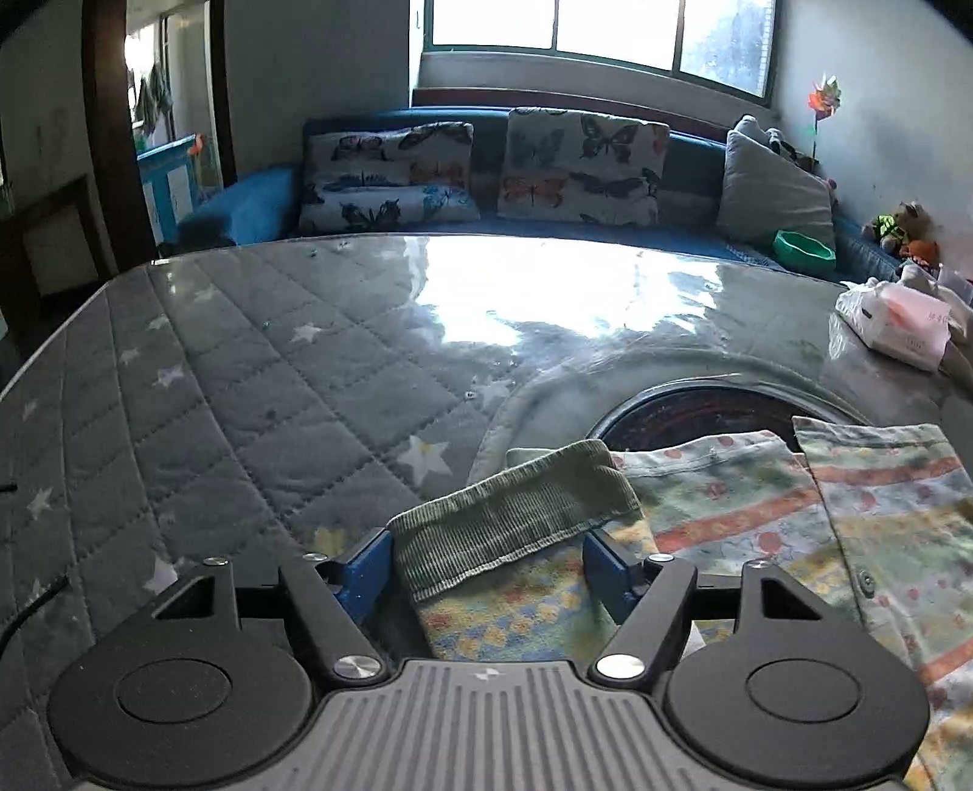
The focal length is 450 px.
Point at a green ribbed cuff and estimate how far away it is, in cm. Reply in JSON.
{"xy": [545, 501], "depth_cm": 17.4}
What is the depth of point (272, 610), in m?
0.086
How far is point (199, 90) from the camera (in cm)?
236.1
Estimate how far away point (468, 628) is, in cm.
14.3
